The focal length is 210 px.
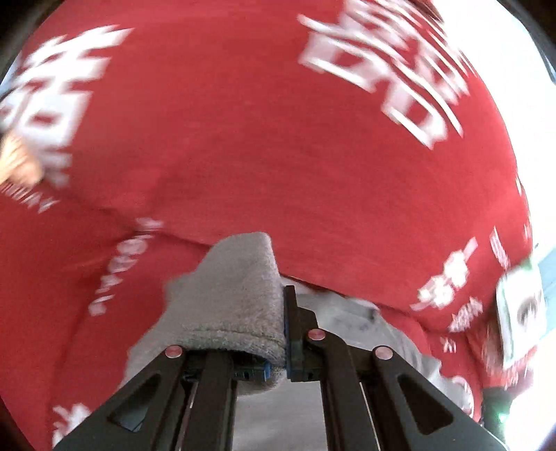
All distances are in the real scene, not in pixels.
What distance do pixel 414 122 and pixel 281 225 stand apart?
251 mm

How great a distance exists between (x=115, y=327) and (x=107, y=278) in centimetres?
7.9

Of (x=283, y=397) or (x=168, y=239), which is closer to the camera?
(x=283, y=397)

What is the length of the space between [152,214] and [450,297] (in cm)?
61.9

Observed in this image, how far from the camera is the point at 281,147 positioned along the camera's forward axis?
0.24 m

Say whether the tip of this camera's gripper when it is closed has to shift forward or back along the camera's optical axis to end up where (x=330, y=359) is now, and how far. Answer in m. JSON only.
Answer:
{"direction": "back", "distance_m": 0.065}

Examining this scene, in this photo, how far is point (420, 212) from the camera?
27.9cm

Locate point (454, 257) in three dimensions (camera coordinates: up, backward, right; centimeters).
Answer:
(-4.5, -32.3, 35.5)

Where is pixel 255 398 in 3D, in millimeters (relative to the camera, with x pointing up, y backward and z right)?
(-194, -199, -27)

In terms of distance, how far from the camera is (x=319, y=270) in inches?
12.22

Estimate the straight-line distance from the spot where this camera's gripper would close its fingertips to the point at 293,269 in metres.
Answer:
0.18

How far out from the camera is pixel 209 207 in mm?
268

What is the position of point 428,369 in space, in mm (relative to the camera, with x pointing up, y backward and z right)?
(-284, -301, 317)

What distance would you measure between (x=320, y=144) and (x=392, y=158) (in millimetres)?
106

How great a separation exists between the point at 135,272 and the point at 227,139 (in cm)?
22.2

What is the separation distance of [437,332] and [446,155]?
500mm

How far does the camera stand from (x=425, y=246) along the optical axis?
1.003ft

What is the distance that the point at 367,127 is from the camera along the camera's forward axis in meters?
0.23

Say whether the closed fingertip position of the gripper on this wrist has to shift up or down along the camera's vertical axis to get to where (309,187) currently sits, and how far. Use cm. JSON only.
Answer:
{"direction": "up", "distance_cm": 9.4}

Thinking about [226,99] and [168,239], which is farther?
[168,239]

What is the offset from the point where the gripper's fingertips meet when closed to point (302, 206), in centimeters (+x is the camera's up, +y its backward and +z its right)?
(7.1, -13.7, 3.1)

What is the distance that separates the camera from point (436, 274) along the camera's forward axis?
33.4cm

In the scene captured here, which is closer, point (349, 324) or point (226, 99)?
point (226, 99)

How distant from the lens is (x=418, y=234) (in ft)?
0.96

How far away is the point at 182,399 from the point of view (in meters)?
0.05
